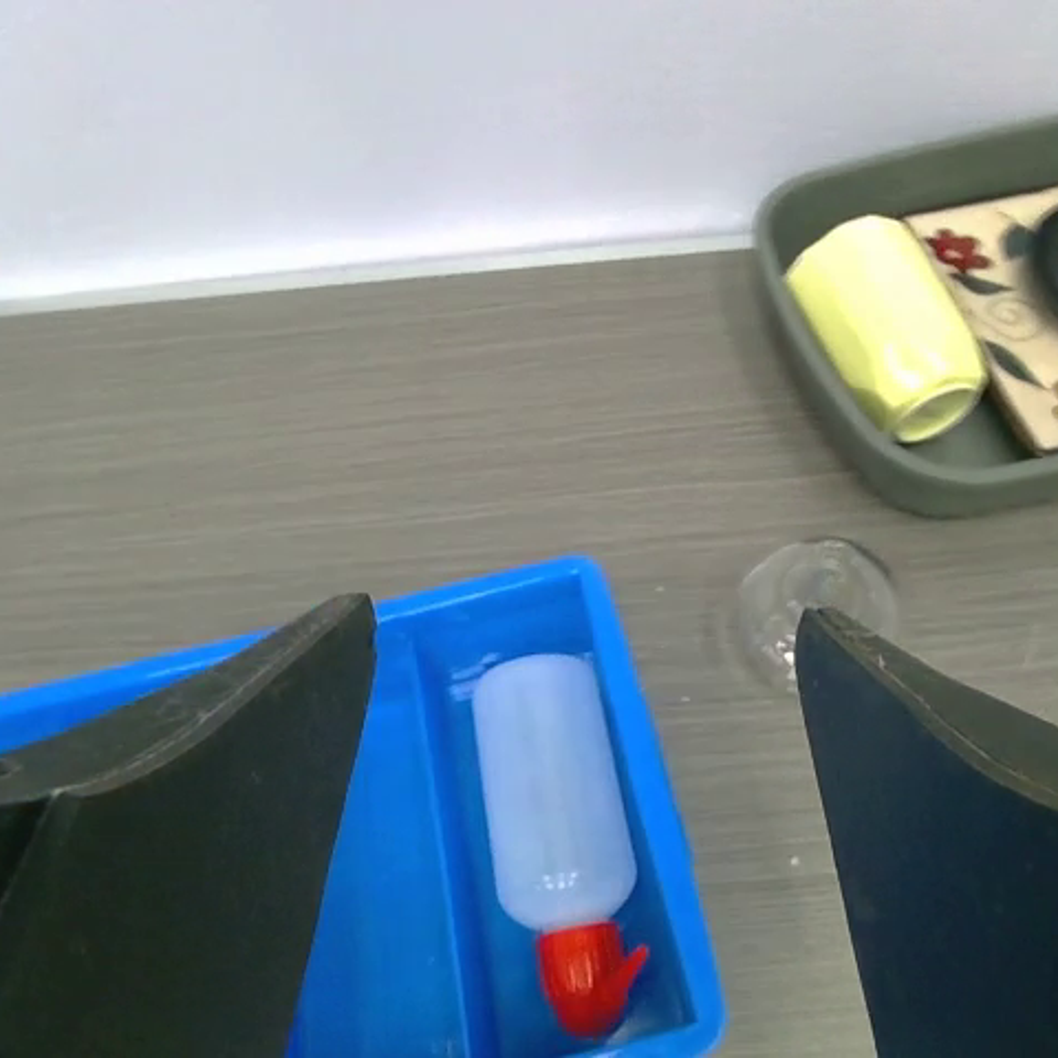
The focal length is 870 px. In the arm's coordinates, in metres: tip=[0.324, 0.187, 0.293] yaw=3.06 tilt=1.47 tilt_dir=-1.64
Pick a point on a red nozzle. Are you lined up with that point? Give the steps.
Red nozzle: pixel (585, 970)
Where the gripper would land, going straight down: (648, 899)
Gap right in the picture ≈ -0.025 m
Gap up in the picture ≈ -0.024 m
Picture right, in the arm's axes = (cos(yaw), sin(yaw)) = (cos(3.06), sin(3.06)) = (-0.997, 0.082)
Picture up, in the arm's axes = (-sin(yaw), cos(yaw)) = (-0.082, -0.997)
Move = gap right × picture right + gap up × picture up = -0.025 × (-0.997, 0.082) + (-0.024) × (-0.082, -0.997) = (0.027, 0.022) m
Goal = tip + move = (0.324, 0.187) + (0.027, 0.022) = (0.351, 0.209) m
Distance to move = √(0.027² + 0.022²) = 0.035 m
Lined up (within 0.02 m)? 0.035 ≥ 0.02, so no
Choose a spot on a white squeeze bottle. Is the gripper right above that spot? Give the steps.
White squeeze bottle: pixel (560, 847)
Where the gripper would land, going straight down: (648, 899)
Gap right in the picture ≈ -0.035 m
Gap up in the picture ≈ 0.019 m
Picture right, in the arm's axes = (cos(yaw), sin(yaw)) = (cos(3.06), sin(3.06)) = (-0.997, 0.082)
Picture up, in the arm's axes = (-sin(yaw), cos(yaw)) = (-0.082, -0.997)
Move = gap right × picture right + gap up × picture up = -0.035 × (-0.997, 0.082) + 0.019 × (-0.082, -0.997) = (0.033, -0.022) m
Goal = tip + move = (0.324, 0.187) + (0.033, -0.022) = (0.357, 0.165) m
Distance to move = √(0.033² + (-0.022)²) = 0.040 m
Lined up (within 0.02 m)? 0.040 ≥ 0.02, so no
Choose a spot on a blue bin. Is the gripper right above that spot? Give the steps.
Blue bin: pixel (419, 964)
Where the gripper would land, going straight down: (648, 899)
Gap right in the picture ≈ -0.103 m
Gap up in the picture ≈ -0.016 m
Picture right, in the arm's axes = (cos(yaw), sin(yaw)) = (cos(3.06), sin(3.06)) = (-0.997, 0.082)
Picture up, in the arm's axes = (-sin(yaw), cos(yaw)) = (-0.082, -0.997)
Move = gap right × picture right + gap up × picture up = -0.103 × (-0.997, 0.082) + (-0.016) × (-0.082, -0.997) = (0.104, 0.008) m
Goal = tip + move = (0.324, 0.187) + (0.104, 0.008) = (0.428, 0.195) m
Distance to move = √(0.104² + 0.008²) = 0.104 m
Lined up (within 0.02 m)? 0.104 ≥ 0.02, so no
